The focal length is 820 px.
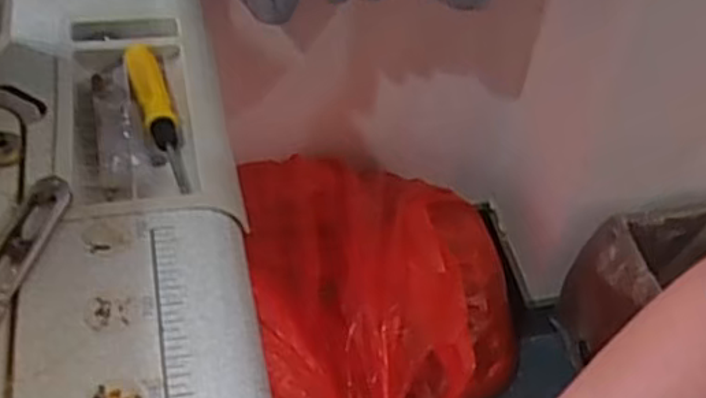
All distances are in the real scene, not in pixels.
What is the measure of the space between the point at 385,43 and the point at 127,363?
0.797 metres

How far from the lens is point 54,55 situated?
516 millimetres

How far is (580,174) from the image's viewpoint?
3.365 feet

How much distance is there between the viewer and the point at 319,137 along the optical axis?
3.875ft

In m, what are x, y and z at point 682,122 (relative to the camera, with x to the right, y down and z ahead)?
(0.388, -0.089, 0.986)

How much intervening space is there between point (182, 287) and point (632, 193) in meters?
0.803

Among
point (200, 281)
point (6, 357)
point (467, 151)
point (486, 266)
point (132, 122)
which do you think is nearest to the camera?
point (6, 357)

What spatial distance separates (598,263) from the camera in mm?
1059

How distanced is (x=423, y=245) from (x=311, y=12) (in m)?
0.315

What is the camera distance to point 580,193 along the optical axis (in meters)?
1.053

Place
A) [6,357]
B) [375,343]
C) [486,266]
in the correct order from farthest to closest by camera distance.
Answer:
[486,266], [375,343], [6,357]

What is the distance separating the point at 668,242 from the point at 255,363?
0.842m

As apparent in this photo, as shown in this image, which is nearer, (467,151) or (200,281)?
(200,281)

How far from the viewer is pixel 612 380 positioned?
0.367m

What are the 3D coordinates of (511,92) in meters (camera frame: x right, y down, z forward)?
(0.232, -0.156, 1.225)

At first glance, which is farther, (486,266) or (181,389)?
(486,266)

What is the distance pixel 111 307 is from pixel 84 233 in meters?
0.051

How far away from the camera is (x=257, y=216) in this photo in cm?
105.1

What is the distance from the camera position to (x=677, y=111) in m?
0.974

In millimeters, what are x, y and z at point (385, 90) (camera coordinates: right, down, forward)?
(45, -151, 1162)

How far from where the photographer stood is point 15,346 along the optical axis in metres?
0.358

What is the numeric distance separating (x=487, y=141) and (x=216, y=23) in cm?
48.5

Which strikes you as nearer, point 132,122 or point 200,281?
point 200,281
